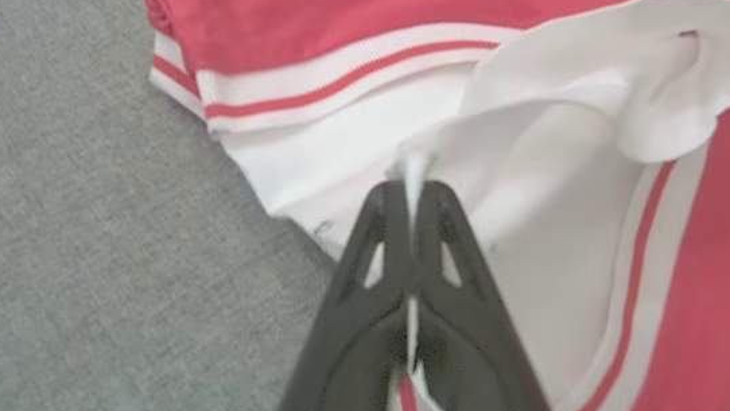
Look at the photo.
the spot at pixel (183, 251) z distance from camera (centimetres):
17.2
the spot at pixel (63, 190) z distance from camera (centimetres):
17.8
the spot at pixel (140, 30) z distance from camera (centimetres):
20.7
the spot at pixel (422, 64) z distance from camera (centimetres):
18.2
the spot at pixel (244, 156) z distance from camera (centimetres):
17.4
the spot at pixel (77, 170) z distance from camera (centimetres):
18.1
